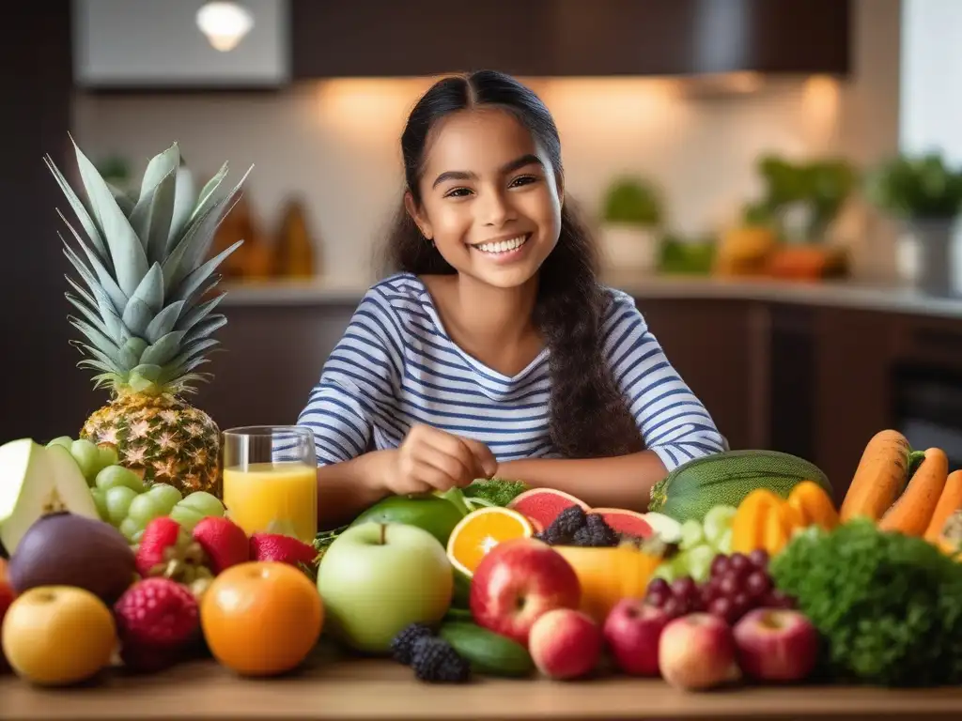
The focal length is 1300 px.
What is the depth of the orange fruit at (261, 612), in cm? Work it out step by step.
Edge pixels: (199, 617), (323, 617)
Physical size ≈ 9.8 cm
Size in the image = 323 − 199 = 124 px
Distance from the camera = focal length × physical size ÷ size in the image = 1300 × 9.8 ÷ 124 = 102.7 cm
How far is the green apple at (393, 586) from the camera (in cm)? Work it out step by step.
Edge pixels: (316, 586), (453, 586)
Physical size ≈ 11.5 cm
Size in the image = 453 − 316 = 137 px
Distance from the camera = focal length × physical size ÷ size in the image = 1300 × 11.5 ÷ 137 = 109.1 cm
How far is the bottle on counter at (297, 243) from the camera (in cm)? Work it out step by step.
Edge pixels: (295, 197), (294, 279)
Physical size ≈ 32.8 cm
Size in the image = √((295 − 294)² + (279 − 197)²) = 82 px
Distance from the camera = focal length × physical size ÷ size in the image = 1300 × 32.8 ÷ 82 = 520.0 cm
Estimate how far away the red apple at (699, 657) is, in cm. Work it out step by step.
Edge pixels: (657, 651), (735, 651)
Physical size ≈ 5.8 cm
Size in the image = 735 − 657 = 78 px
Distance from the camera = focal length × physical size ÷ size in the image = 1300 × 5.8 ÷ 78 = 96.7 cm
